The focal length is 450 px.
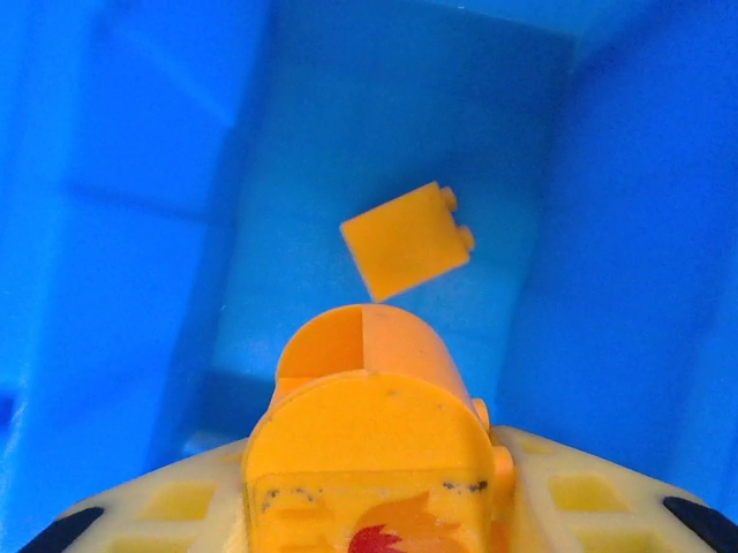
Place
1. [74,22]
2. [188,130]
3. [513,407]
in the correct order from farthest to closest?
[513,407] → [188,130] → [74,22]

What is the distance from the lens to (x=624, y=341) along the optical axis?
11.7 centimetres

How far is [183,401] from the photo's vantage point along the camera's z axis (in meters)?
0.17

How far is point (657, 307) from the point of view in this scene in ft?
0.35

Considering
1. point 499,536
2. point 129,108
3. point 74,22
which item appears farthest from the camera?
point 129,108

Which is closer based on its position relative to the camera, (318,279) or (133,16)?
(133,16)

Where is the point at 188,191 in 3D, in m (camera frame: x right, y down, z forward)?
(-0.059, -0.028, 0.144)

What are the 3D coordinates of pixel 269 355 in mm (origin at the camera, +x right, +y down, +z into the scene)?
(-46, 35, 198)

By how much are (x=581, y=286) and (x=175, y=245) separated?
5.20 inches

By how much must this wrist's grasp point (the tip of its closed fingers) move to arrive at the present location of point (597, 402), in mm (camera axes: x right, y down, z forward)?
(61, -2, 30)

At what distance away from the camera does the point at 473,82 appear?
0.19 metres

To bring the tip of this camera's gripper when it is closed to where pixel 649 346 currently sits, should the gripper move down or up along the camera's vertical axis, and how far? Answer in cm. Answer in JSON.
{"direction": "up", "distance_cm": 2.0}

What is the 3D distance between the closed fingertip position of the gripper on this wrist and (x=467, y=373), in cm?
11.4

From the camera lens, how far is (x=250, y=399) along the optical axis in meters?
0.20

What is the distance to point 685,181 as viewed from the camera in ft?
0.35

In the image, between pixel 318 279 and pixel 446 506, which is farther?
pixel 318 279

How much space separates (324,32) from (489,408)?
17.7 centimetres

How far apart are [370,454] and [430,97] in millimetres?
166

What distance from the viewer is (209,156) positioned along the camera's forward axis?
6.08 inches

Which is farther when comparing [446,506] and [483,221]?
[483,221]

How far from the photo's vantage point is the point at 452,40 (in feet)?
0.62

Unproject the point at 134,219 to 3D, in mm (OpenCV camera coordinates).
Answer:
(-62, -15, 117)

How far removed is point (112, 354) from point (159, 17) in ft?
0.28

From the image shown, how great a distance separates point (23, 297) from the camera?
8.9 centimetres

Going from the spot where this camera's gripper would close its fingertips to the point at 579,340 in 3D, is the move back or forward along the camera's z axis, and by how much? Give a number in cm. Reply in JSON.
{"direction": "forward", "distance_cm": 4.8}
